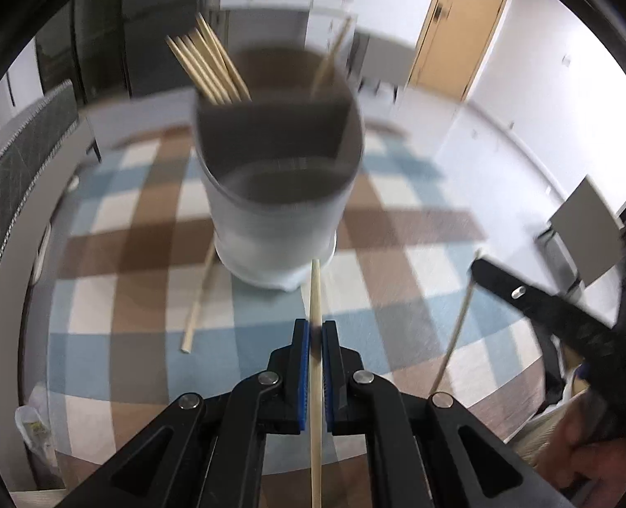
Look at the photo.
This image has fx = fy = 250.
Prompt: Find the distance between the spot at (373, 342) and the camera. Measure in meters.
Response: 0.217 m

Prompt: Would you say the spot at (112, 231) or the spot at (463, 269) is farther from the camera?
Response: the spot at (463, 269)

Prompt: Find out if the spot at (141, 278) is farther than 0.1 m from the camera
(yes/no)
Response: yes

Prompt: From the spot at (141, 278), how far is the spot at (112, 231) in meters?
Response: 0.089 m

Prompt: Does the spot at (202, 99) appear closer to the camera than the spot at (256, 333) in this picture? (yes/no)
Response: yes

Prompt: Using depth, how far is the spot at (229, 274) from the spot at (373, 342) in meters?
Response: 0.147 m

